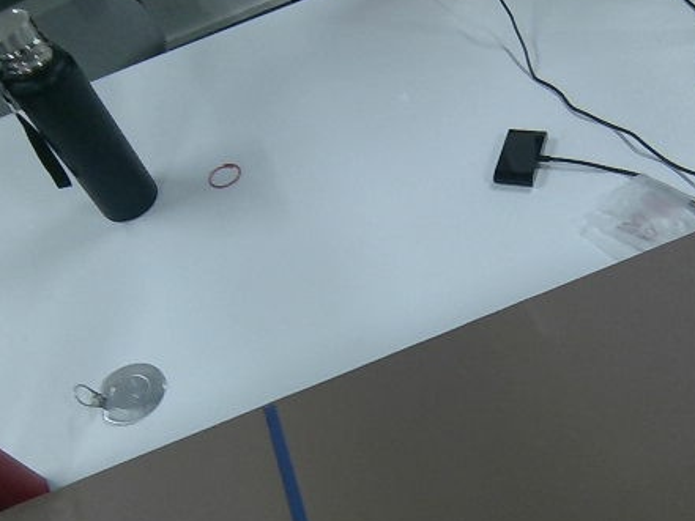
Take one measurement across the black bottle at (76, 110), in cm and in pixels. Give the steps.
True size ~ 6.7 cm
Endpoints: (45, 137), (96, 94)
Size in pixels = sqrt((96 - 45)**2 + (137 - 94)**2) = 67 px
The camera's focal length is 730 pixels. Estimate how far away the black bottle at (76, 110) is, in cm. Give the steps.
Distance = focal length * true size / size in pixels = 730 * 6.7 / 67 = 73.0 cm
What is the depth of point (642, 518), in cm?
45.3
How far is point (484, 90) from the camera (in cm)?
84.8
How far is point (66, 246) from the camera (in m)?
0.840
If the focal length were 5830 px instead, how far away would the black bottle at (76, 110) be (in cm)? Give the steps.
Distance = focal length * true size / size in pixels = 5830 * 6.7 / 67 = 583.0 cm
